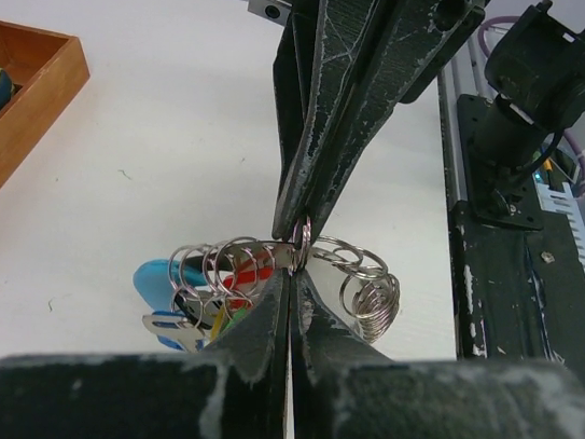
<question>Next, the distance between the point at (305,31) and the point at (111,380). In centimeters, please. Return JSON.</question>
<answer>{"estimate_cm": 13.9}</answer>
<question>Q: distance between the point at (373,184) and the point at (442,237) in centimeters? Return JSON.</question>
<answer>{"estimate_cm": 8.4}</answer>
<question>Which would the camera see as farther away: the point at (305,31) or the point at (442,237)? Return JSON.</question>
<answer>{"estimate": "point at (442,237)"}</answer>
<question>Let me know the depth of the point at (373,184). In centimeters, please. Return JSON.</question>
<answer>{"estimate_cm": 41.9}</answer>
<question>Which is nearer to the camera, would you say: the point at (223,15) or the point at (111,380)? Return JSON.</question>
<answer>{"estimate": "point at (111,380)"}</answer>
<question>What's the distance from my viewpoint to the point at (178,283) in centimeters? Return JSON.</question>
<answer>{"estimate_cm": 17.6}</answer>
<question>Depth estimate for the point at (82,200), please. In centimeters, please. Return JSON.</question>
<answer>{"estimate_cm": 36.7}</answer>
<question>Checking: how far is the point at (178,283) from the point at (82,200) in centimeters? Return JSON.</question>
<answer>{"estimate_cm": 23.8}</answer>
